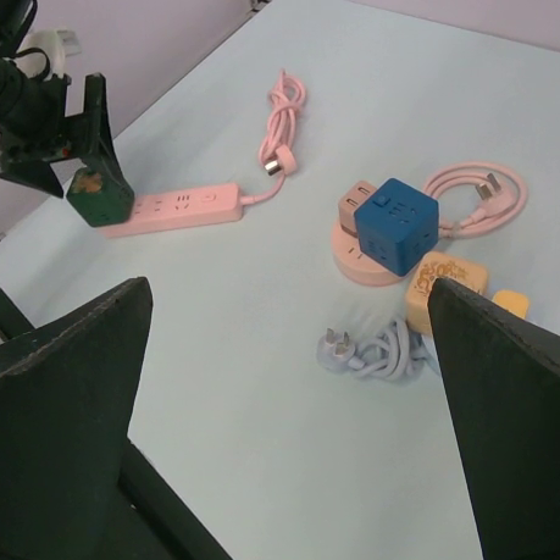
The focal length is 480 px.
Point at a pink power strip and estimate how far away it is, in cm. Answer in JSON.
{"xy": [201, 206], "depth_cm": 60.0}
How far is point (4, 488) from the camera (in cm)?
7.9
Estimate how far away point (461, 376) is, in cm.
12.1
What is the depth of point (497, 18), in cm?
61.9
